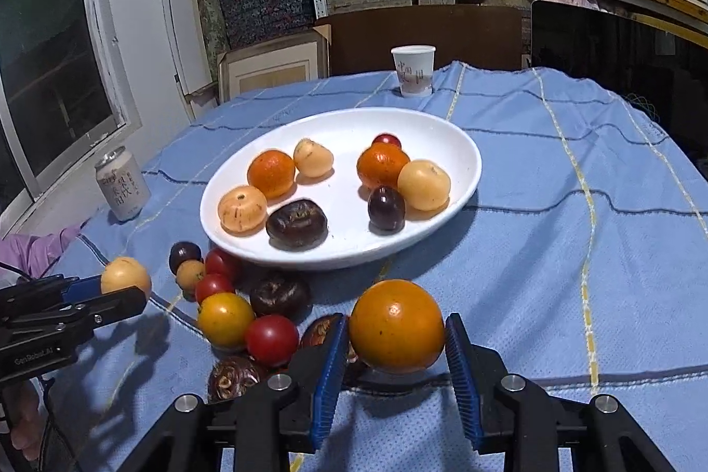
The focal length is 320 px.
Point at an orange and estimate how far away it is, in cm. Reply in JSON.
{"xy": [397, 329], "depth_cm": 11.2}
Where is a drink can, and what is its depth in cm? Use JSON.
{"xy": [129, 191], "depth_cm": 30.5}
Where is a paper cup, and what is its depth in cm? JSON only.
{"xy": [414, 59], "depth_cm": 45.0}
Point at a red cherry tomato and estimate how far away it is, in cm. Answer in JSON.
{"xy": [270, 336], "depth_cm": 16.2}
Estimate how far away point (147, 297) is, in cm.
16.0
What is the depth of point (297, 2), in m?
1.174
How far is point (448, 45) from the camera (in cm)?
114.0
